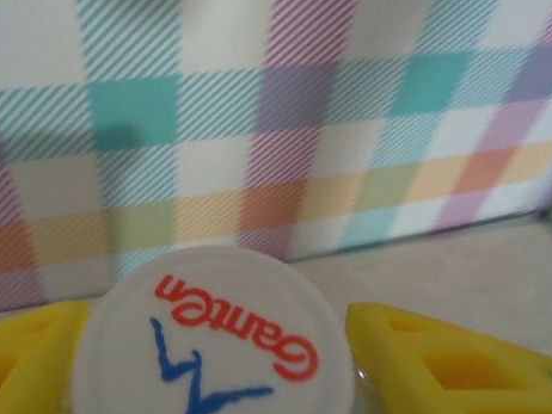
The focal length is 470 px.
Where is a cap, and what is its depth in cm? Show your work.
Position in the image: (214, 340)
Opposite edges: (80, 340), (345, 340)
Size in the image = 345 - 80 = 265 px
True size ≈ 4.6 cm
Depth = focal length · true size / size in the image = 470 · 4.6 / 265 = 8.2 cm
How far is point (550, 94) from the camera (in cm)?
63.6
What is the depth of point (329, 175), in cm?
62.3
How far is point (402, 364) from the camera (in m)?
0.071
